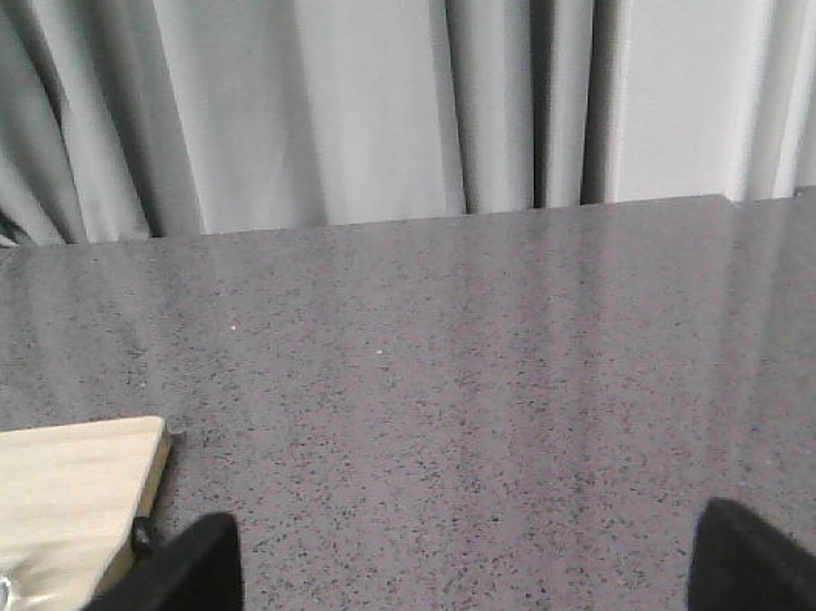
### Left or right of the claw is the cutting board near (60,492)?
left

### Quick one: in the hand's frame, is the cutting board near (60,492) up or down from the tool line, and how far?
down by 128 mm

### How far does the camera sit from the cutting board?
380 mm

